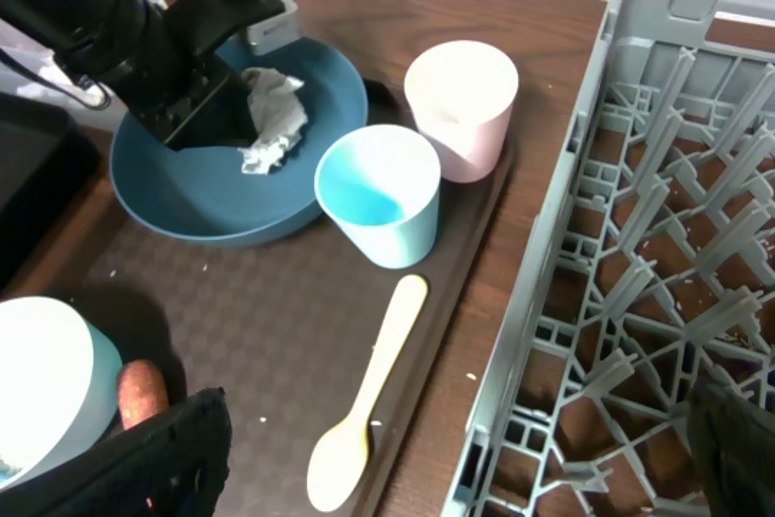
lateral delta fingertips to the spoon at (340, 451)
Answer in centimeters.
6.9 centimeters to the left.

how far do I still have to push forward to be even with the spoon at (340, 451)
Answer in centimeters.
14.2 centimeters.

